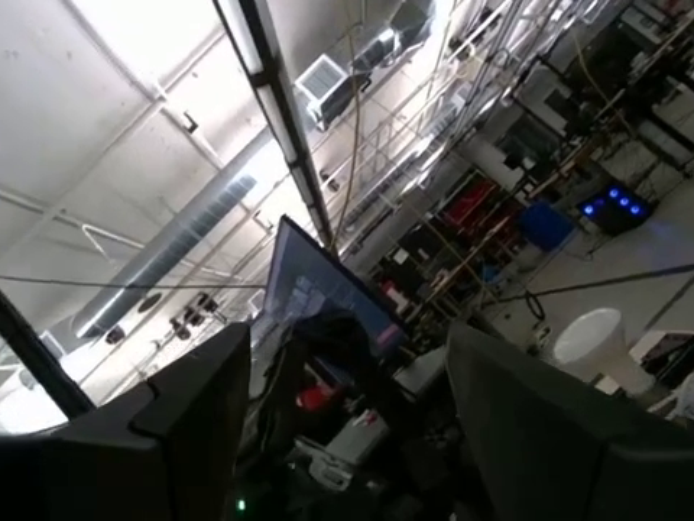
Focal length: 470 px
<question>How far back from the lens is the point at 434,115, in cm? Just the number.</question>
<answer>546.0</answer>
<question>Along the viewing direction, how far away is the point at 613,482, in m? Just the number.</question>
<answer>0.059</answer>
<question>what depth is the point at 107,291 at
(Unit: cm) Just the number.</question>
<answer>359.5</answer>
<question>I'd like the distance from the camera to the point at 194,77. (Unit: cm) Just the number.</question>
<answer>300.3</answer>
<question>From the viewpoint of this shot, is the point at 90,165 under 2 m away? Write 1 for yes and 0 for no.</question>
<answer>0</answer>
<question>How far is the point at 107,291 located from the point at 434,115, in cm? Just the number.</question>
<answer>395.0</answer>
